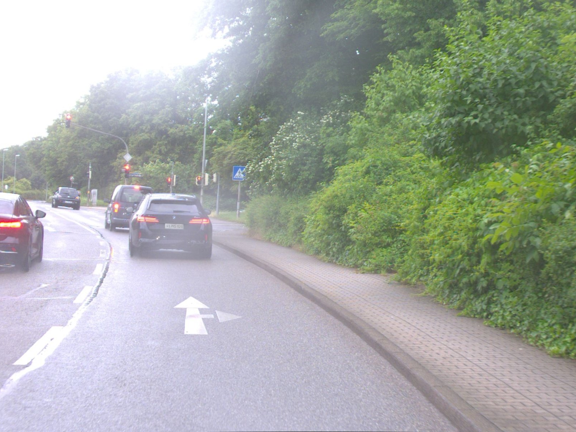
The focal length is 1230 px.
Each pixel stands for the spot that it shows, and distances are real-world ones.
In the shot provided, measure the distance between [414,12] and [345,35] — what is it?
303 inches

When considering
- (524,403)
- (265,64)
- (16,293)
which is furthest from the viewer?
(265,64)

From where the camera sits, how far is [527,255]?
13.3m

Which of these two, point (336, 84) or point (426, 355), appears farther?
point (336, 84)

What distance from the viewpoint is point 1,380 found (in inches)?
386

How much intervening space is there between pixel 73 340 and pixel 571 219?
5160 millimetres

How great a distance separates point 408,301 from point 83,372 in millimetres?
7144

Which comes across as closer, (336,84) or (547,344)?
(547,344)

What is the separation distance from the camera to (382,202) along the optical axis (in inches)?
996

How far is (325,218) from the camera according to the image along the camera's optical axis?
1195 inches

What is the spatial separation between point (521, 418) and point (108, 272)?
1532 centimetres

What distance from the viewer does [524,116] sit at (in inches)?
598

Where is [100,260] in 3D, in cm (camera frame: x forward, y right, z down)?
(2588, -392, 92)

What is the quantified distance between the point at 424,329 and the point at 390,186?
12.8m

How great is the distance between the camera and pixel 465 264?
52.6 ft

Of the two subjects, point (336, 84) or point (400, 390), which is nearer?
point (400, 390)

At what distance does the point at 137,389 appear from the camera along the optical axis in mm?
9664

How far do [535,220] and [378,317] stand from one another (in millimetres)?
2510

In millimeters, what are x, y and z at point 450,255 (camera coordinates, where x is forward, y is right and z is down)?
(16010, 2113, 513)

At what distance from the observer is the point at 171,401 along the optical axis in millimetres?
9075

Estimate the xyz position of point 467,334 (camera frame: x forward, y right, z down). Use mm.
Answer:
(12853, 1878, 1235)

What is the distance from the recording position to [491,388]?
30.0ft

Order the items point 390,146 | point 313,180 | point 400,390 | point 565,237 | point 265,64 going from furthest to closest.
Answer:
point 265,64
point 313,180
point 390,146
point 565,237
point 400,390
